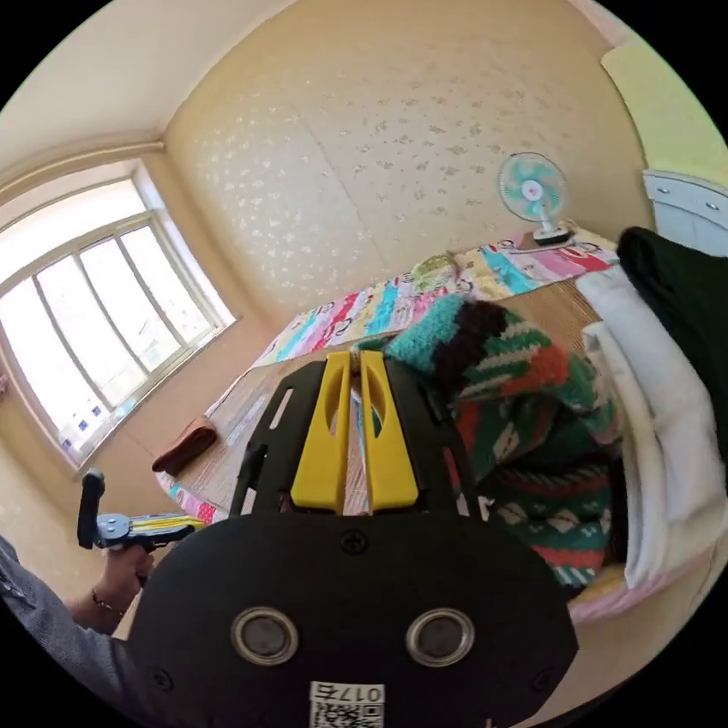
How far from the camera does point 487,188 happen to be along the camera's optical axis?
1.15 metres

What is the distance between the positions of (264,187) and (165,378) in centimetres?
166.9

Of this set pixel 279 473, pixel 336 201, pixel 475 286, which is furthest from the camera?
pixel 336 201

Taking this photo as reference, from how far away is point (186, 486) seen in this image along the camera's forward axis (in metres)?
0.73

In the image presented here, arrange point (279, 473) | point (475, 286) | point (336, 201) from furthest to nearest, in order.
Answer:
point (336, 201) → point (475, 286) → point (279, 473)

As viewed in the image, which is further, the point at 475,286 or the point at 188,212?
the point at 188,212

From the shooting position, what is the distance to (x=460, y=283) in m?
1.11

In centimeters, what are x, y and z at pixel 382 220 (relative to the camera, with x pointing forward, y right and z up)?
(147.5, 13.4, 97.1)

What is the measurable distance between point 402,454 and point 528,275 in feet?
3.61

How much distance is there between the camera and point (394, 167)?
4.061 ft

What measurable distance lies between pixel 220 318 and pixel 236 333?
0.904ft

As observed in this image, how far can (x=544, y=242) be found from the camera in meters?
0.98

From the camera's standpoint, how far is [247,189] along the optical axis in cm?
156.0

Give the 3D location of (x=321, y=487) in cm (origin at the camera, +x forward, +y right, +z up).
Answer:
(6.2, -1.2, -3.5)

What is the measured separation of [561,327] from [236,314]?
7.653ft

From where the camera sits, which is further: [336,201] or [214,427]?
[336,201]

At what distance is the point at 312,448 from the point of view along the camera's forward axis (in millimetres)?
72

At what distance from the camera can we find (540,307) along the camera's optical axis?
25.68 inches

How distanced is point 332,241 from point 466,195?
1.00m

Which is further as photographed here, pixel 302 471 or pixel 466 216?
pixel 466 216

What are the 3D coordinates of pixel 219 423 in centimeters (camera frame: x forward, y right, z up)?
(107.4, -72.6, -30.4)

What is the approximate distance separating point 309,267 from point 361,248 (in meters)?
0.49

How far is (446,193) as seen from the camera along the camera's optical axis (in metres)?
1.25
